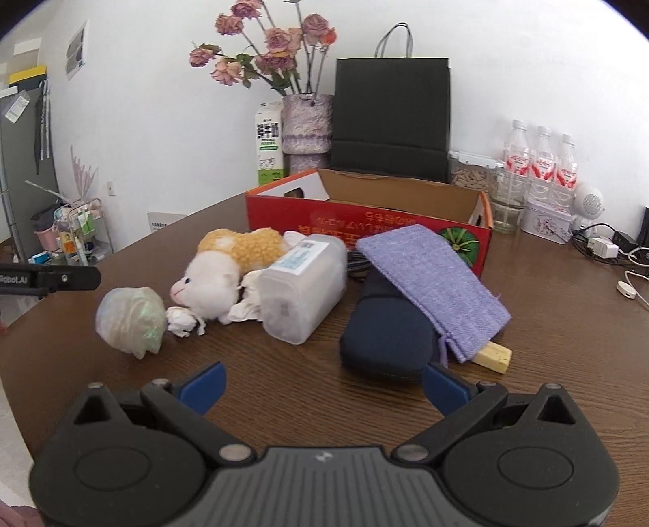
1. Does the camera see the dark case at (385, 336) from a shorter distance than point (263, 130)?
Yes
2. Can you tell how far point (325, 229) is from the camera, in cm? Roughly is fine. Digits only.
38
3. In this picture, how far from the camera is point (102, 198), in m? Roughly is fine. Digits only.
1.36
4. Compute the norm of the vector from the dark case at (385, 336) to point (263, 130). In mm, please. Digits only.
677
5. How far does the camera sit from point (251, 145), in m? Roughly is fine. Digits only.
0.83
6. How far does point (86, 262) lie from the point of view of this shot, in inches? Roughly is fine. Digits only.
54
